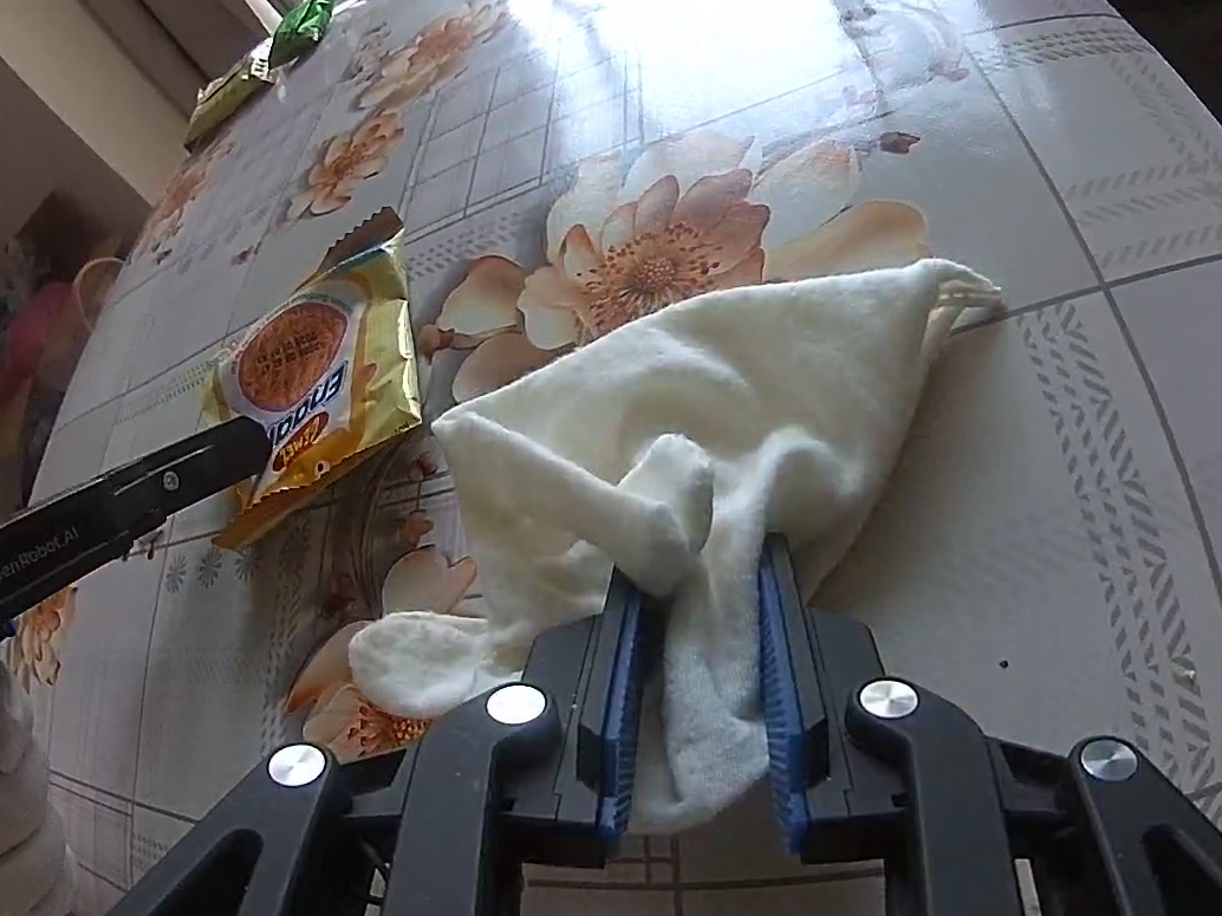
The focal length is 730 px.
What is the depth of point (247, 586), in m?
0.183
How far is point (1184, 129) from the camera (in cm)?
14.2
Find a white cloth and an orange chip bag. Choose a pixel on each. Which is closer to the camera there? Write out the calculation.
White cloth: pixel (735, 416), depth ≈ 12.6 cm
Orange chip bag: pixel (327, 374), depth ≈ 19.6 cm
Compare the depths: 12.6 < 19.6
Answer: white cloth
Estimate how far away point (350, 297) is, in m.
0.209
